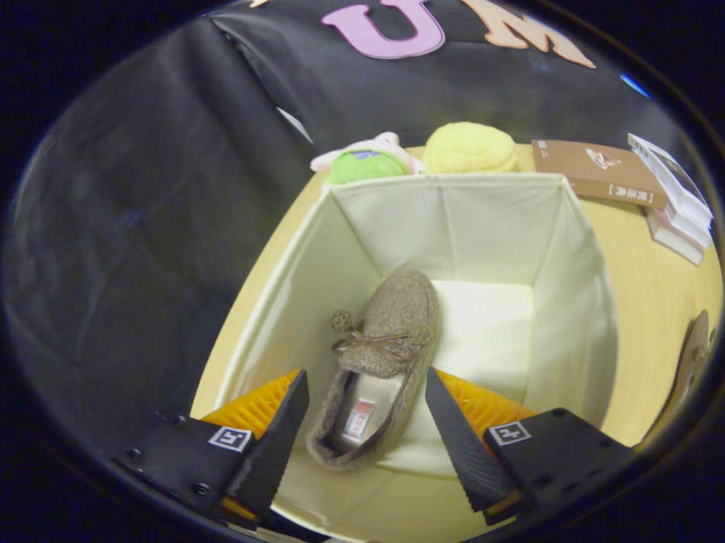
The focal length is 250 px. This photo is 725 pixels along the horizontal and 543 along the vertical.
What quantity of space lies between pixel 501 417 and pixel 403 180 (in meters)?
0.177

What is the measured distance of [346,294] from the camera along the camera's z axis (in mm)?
226

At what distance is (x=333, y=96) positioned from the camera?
0.589m

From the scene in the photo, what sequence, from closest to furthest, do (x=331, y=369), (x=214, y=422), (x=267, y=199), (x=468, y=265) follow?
(x=214, y=422) → (x=331, y=369) → (x=468, y=265) → (x=267, y=199)

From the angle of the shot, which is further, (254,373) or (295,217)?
(295,217)

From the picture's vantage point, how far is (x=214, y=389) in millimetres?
352

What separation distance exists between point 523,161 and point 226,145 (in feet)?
2.298

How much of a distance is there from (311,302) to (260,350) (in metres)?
0.059

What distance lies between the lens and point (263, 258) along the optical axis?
1.640 feet

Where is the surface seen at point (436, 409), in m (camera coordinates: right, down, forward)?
(0.039, 0.083, 0.107)

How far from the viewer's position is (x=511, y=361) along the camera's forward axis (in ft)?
0.656

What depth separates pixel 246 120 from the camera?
52.1 centimetres

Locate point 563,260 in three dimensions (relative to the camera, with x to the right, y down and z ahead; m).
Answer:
(0.145, -0.011, 0.136)

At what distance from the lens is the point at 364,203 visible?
0.671 feet

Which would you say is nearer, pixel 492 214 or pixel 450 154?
pixel 492 214

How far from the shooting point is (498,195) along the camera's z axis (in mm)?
149

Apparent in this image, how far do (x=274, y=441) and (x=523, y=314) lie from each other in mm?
255

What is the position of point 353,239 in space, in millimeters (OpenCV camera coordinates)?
(-9, -36, 238)

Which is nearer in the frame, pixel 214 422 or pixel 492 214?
pixel 214 422

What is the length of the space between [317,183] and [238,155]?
0.840 feet

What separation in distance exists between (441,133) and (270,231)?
530 millimetres

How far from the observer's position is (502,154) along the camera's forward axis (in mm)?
285

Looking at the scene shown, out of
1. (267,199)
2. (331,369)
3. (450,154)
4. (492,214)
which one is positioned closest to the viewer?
(492,214)
